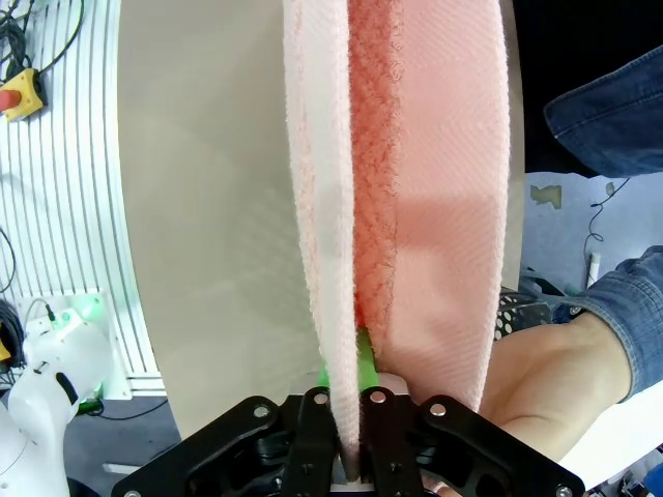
Range to the spot at pixel (200,109)? -> About 0.445 metres from the camera.
Range to the spot at pixel (21,168)? -> About 0.537 metres from the camera.
Range to the spot at pixel (288,228)? -> About 0.503 metres from the camera.
Range to the spot at pixel (201,103)? -> About 0.443 metres from the camera.
Range to the spot at pixel (203,119)? -> About 0.449 metres from the camera.
Range to the spot at pixel (33,354)? -> About 0.512 metres from the camera.
What's the distance from my viewpoint to the spot at pixel (30,369)? -> Somewhere near 0.455 metres.
